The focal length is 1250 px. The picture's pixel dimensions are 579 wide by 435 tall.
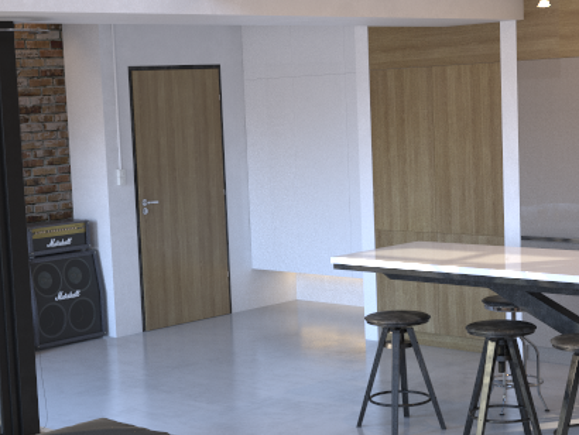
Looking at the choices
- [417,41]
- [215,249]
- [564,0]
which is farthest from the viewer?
[215,249]

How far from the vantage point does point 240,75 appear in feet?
35.3

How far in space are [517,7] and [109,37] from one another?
3242 mm

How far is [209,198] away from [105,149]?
1.18 metres

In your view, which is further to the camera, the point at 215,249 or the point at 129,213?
the point at 215,249

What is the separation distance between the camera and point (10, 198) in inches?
235

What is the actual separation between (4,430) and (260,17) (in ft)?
8.23

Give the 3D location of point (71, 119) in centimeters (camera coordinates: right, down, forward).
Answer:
(-175, -79, 996)

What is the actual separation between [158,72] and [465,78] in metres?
2.70

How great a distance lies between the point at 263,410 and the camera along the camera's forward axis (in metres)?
7.37

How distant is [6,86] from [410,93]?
12.1 ft

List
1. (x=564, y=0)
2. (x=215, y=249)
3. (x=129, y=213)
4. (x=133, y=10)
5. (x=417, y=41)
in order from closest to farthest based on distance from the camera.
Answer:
(x=133, y=10)
(x=564, y=0)
(x=417, y=41)
(x=129, y=213)
(x=215, y=249)

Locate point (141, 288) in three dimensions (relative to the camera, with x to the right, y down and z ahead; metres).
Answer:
(-1.19, 0.57, 10.02)

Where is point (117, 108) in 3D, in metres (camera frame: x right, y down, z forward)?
(-1.34, -0.85, 9.75)

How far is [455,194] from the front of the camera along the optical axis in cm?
872

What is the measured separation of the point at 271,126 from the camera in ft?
34.8

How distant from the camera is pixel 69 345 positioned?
960cm

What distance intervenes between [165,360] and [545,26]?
3452 mm

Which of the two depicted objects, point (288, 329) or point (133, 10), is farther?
point (288, 329)

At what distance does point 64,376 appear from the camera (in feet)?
27.8

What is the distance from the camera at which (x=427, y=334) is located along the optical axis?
9.06 meters

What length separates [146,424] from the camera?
714 cm

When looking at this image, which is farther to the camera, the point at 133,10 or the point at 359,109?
the point at 359,109
